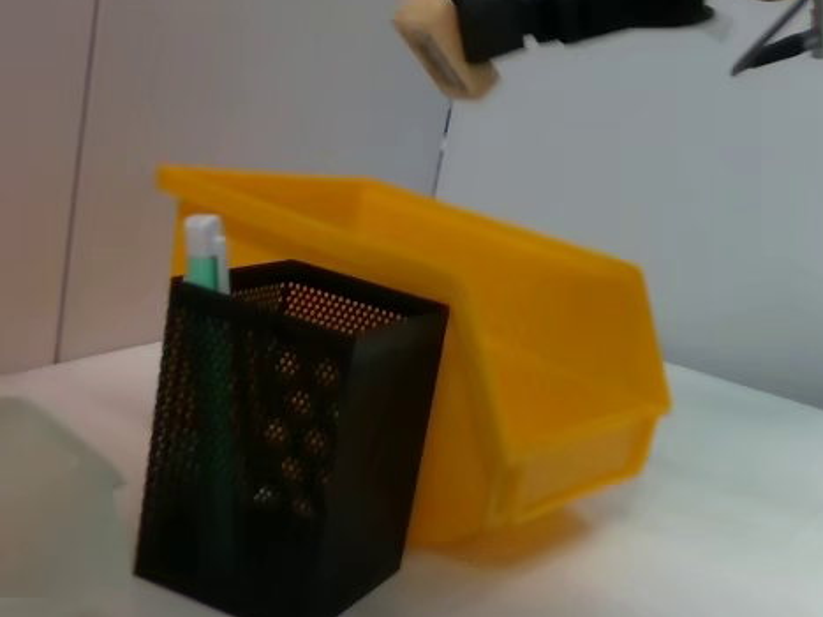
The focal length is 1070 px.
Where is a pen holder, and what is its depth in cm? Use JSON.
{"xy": [300, 378], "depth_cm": 34.4}
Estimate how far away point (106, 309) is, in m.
0.584
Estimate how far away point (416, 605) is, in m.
0.403
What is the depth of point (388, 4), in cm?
75.5
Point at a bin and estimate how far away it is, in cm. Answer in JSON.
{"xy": [550, 397], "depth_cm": 53.1}
